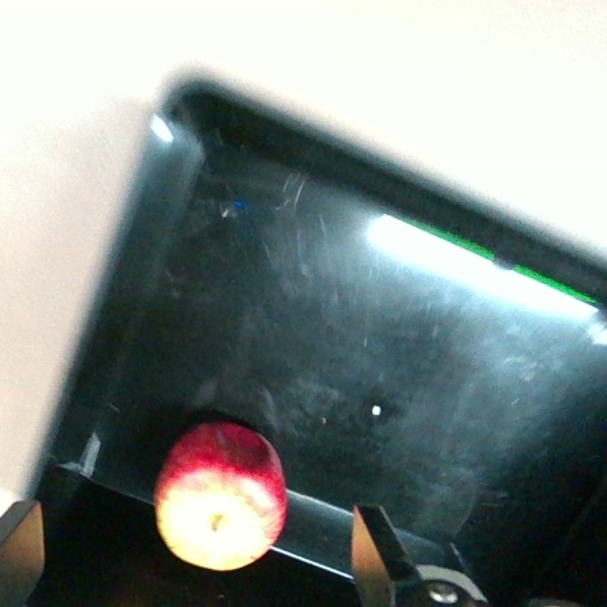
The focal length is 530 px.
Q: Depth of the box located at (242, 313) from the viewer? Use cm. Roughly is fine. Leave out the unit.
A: 29
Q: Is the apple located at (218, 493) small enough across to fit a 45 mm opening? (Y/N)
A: N
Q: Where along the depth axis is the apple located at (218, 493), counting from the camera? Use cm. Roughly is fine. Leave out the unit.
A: 25
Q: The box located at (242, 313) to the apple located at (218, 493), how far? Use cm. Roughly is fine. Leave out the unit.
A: 10
